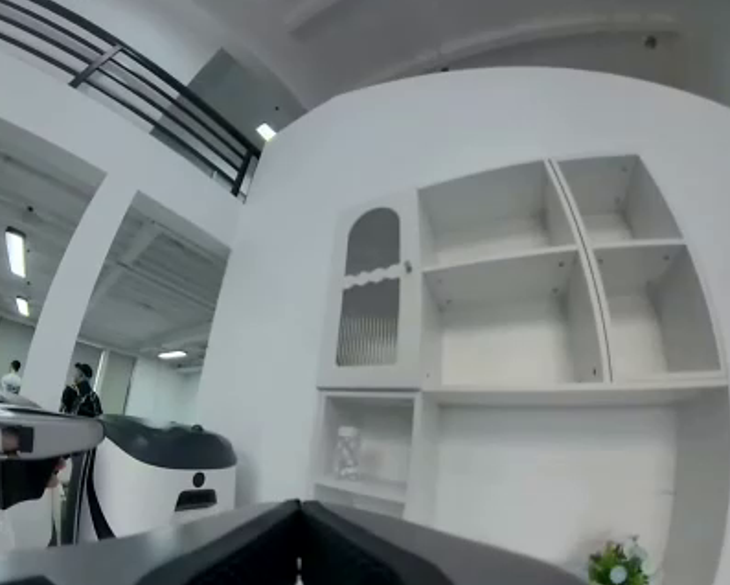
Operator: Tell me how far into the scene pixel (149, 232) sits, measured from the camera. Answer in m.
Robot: That's 1.986 metres.
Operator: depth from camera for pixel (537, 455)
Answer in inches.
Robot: Roughly 24.9 inches.
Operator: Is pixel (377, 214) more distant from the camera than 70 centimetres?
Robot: yes
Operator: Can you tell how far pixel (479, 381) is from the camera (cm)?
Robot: About 80.2 centimetres from the camera.
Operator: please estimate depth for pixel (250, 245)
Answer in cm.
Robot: Around 187.4 centimetres.
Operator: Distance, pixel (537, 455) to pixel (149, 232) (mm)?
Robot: I'd say 2839 millimetres.
